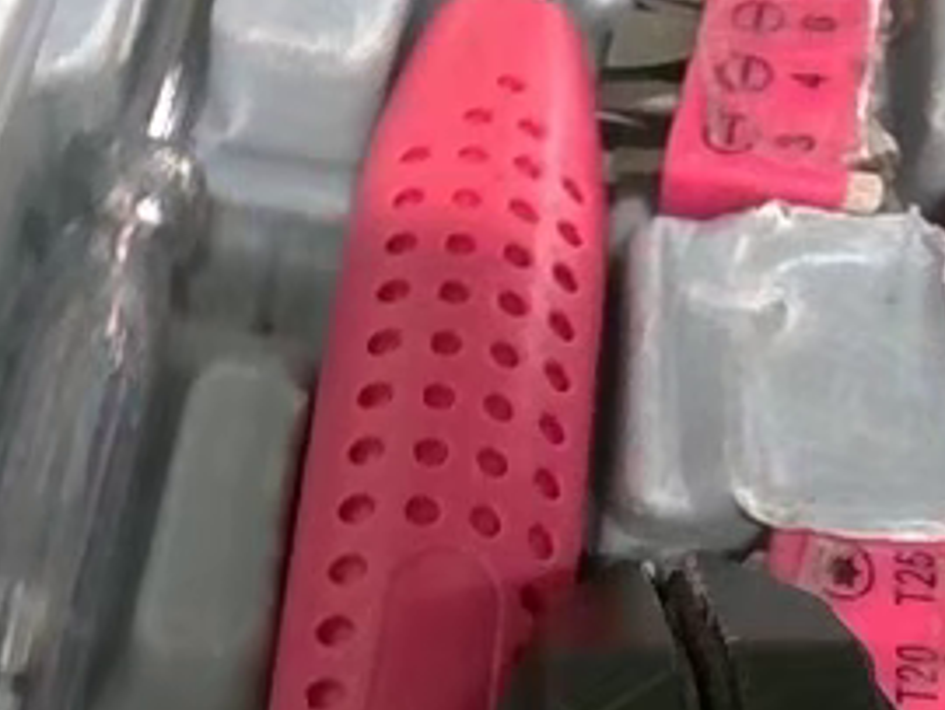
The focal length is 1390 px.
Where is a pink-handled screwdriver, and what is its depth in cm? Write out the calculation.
Location: (442, 491)
Edge pixels: (310, 441), (581, 494)
Apparent size = √((581 − 310)² + (494 − 441)²) = 276 px
Actual size ≈ 2.0 cm
Depth = focal length × actual size ÷ apparent size = 1390 × 2.0 ÷ 276 = 10.1 cm
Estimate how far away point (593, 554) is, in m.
0.11
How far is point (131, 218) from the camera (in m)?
0.11
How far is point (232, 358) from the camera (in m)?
0.11
